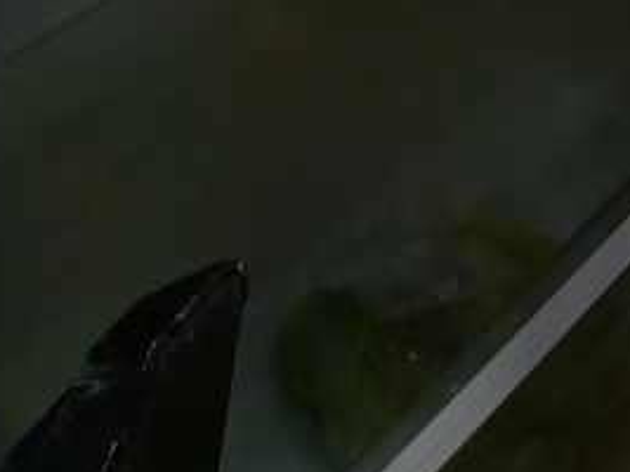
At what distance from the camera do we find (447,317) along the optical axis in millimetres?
464

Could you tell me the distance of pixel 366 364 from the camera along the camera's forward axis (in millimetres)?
458

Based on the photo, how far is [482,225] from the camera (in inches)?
19.63

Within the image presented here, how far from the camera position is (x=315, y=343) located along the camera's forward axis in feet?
1.547

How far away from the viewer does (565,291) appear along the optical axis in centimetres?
32.4

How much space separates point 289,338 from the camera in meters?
0.476

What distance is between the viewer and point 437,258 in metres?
0.488

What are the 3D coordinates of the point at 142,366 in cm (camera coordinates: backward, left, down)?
(-8.5, 1.4, 1.1)

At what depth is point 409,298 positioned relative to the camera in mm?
476

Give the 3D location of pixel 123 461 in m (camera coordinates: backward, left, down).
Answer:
(-0.077, 0.014, 0.017)

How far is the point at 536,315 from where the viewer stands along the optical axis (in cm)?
32.2
